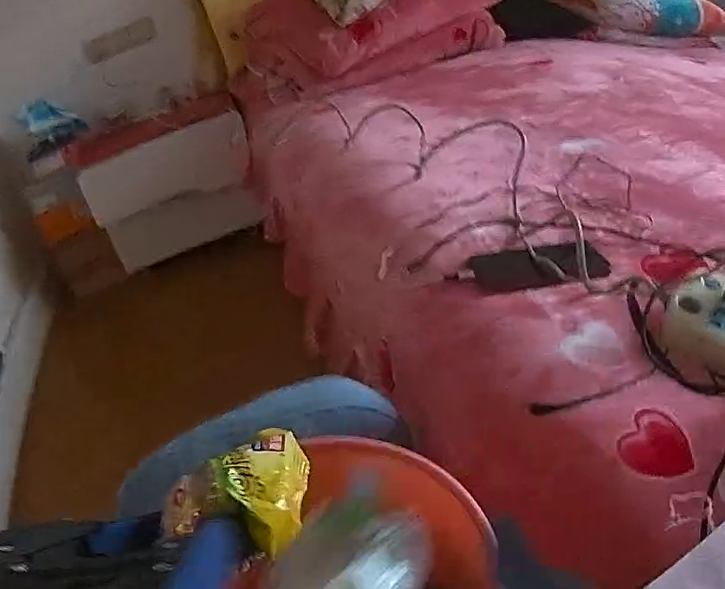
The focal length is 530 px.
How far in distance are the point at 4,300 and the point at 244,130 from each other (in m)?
0.88

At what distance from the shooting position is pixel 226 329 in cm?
136.0

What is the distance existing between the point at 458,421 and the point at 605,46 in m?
1.55

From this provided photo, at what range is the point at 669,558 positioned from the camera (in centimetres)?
22.2

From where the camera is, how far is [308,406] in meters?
0.41

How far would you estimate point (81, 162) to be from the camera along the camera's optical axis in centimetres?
142.6

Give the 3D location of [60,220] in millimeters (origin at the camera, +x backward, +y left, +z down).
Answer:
(-1493, 948, -271)

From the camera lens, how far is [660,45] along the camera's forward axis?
150.5cm

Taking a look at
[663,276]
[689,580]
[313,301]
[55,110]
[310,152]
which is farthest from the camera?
[55,110]

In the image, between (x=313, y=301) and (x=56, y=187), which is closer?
(x=313, y=301)

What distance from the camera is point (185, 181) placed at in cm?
148.2

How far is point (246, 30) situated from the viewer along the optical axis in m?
1.53

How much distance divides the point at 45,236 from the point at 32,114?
408 millimetres

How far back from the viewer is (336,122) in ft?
3.40

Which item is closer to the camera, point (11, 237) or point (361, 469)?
point (361, 469)

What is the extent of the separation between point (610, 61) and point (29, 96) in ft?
6.08

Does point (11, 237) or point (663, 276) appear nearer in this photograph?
point (663, 276)

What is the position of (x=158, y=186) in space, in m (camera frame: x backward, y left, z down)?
(-1.458, 0.584, -0.330)

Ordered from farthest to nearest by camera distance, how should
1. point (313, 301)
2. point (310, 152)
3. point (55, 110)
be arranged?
point (55, 110)
point (310, 152)
point (313, 301)

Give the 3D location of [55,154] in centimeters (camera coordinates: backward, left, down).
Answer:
(-142.9, 93.8, -47.4)

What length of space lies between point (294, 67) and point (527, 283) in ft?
3.80

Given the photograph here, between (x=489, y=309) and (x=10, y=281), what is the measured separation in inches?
61.72

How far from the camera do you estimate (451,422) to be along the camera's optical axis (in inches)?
15.96
